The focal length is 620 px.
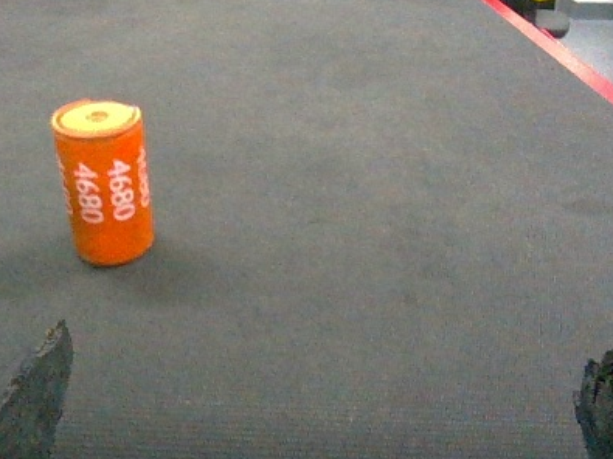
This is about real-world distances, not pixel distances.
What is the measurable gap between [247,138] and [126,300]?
0.686 ft

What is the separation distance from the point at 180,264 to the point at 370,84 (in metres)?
0.345

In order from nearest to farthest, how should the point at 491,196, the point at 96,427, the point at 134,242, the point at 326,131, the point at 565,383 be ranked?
the point at 96,427 < the point at 565,383 < the point at 134,242 < the point at 491,196 < the point at 326,131

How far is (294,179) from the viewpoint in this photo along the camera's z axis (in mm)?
437

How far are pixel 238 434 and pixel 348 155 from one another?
262mm

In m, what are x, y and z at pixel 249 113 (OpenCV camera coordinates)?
(-0.050, -0.100, 0.536)

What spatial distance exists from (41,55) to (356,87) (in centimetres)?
34.3

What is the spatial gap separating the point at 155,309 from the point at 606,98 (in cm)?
50.0

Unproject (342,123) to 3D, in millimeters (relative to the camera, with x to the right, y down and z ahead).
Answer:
(29, -90, 530)

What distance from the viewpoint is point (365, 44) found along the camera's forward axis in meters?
0.740

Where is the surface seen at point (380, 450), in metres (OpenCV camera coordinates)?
(0.030, 0.092, 0.265)

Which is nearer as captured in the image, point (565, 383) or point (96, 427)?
point (96, 427)

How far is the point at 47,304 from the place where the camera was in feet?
1.017

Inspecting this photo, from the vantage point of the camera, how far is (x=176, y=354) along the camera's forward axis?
29.0 cm

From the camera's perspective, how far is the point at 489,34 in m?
0.799

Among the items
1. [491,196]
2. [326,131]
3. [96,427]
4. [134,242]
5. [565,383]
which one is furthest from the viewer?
[326,131]

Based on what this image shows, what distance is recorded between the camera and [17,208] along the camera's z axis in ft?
1.256

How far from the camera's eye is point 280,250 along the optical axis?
36.3 centimetres

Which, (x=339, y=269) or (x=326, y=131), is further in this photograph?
(x=326, y=131)

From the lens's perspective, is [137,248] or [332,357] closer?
[332,357]

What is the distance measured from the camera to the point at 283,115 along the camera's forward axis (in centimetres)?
53.6

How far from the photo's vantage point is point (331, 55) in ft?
2.284

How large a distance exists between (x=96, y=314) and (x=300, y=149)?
224mm
